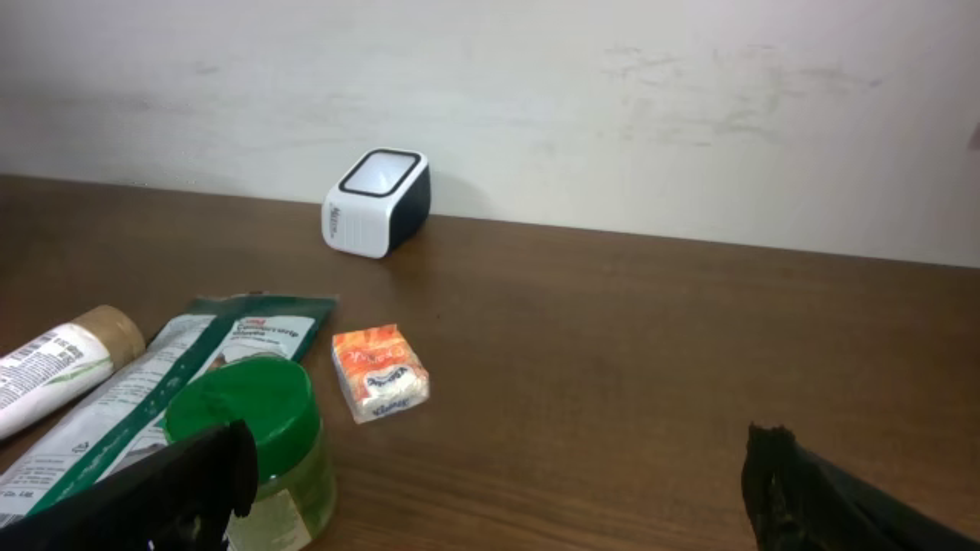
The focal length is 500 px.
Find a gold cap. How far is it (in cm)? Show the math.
Location: (103, 320)
Edge pixels: (92, 310), (133, 357)
Size in pixels = √((133 - 92)² + (357 - 310)²) = 62 px
Actual size ≈ 4.8 cm
Distance from the camera = focal length · actual size / size in pixels = 500 · 4.8 / 62 = 38.7 cm
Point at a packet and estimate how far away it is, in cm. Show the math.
Location: (383, 374)
Edge pixels: (341, 381), (416, 356)
Size in pixels = √((416 - 341)² + (381 - 356)²) = 79 px
Actual size ≈ 5.4 cm
Distance from the camera = focal length · actual size / size in pixels = 500 · 5.4 / 79 = 34.2 cm
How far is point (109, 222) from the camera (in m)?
0.64
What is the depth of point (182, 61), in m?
0.65
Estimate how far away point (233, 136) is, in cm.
68.3
